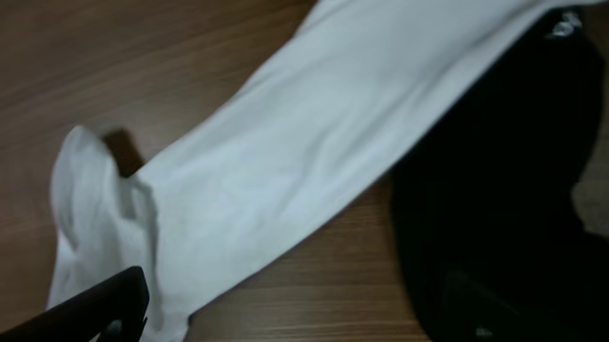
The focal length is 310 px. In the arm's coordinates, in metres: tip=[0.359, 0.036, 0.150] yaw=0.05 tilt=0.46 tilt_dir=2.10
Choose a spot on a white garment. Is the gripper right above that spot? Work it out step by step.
White garment: pixel (339, 104)
Spot straight below the gripper: (346, 207)
Offset right in the picture ≈ -0.001 m
Offset up in the picture ≈ 0.076 m
Picture right, in the arm's axes = (cos(yaw), sin(yaw)) = (cos(0.05), sin(0.05)) = (0.999, 0.050)
Picture up, in the arm's axes = (-sin(yaw), cos(yaw)) = (-0.050, 0.999)
Move = offset right * picture right + offset up * picture up = -0.001 * (0.999, 0.050) + 0.076 * (-0.050, 0.999) = (-0.005, 0.076) m
Goal = tip + move = (0.359, 0.036) + (-0.005, 0.076) = (0.354, 0.112) m
Distance to move = sqrt((-0.005)^2 + 0.076^2) = 0.076 m
Lined up (within 0.02 m)? 0.076 >= 0.02, so no
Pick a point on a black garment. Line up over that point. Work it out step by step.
Black garment: pixel (506, 265)
Spot straight below the gripper: (346, 207)
Offset right in the picture ≈ 0.116 m
Offset up in the picture ≈ -0.037 m
Picture right, in the arm's axes = (cos(yaw), sin(yaw)) = (cos(0.05), sin(0.05)) = (0.999, 0.050)
Picture up, in the arm's axes = (-sin(yaw), cos(yaw)) = (-0.050, 0.999)
Move = offset right * picture right + offset up * picture up = 0.116 * (0.999, 0.050) + (-0.037) * (-0.050, 0.999) = (0.118, -0.031) m
Goal = tip + move = (0.359, 0.036) + (0.118, -0.031) = (0.477, 0.005) m
Distance to move = sqrt(0.118^2 + (-0.031)^2) = 0.122 m
Lined up before moving (within 0.02 m)? 0.122 >= 0.02, so no
